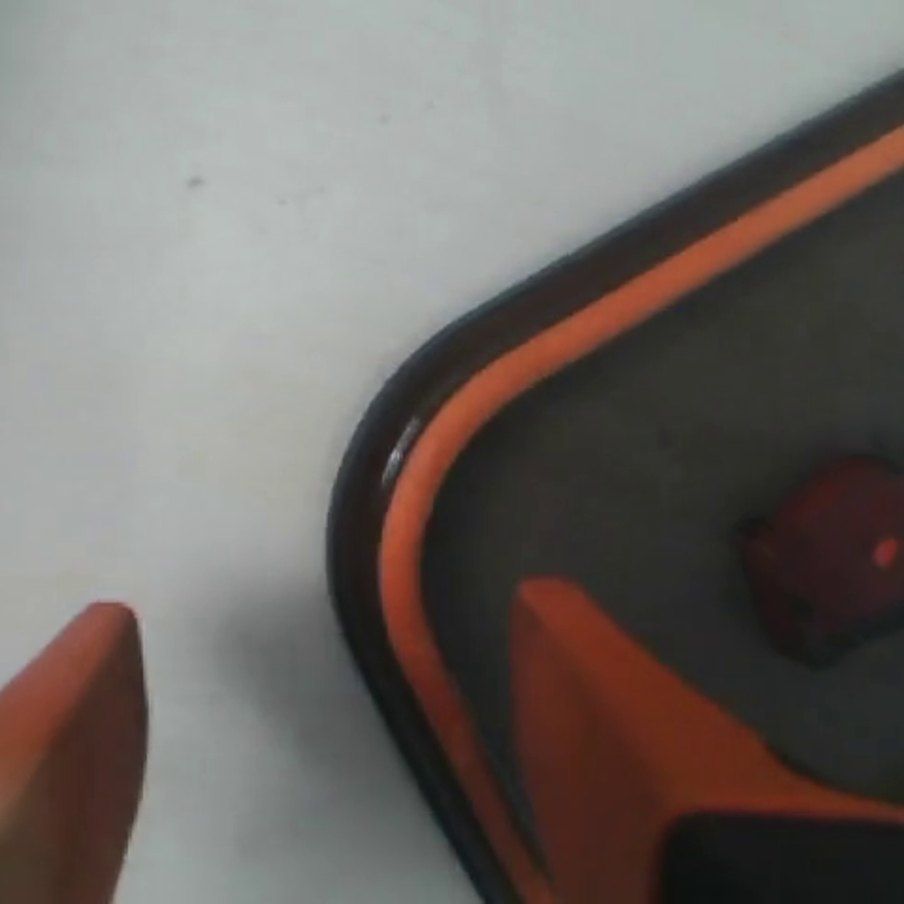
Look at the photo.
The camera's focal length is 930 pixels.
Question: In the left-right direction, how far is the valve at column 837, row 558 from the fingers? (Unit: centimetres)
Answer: Right 9.4 centimetres

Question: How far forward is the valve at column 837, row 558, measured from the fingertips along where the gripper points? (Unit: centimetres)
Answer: Approximately 5.2 centimetres

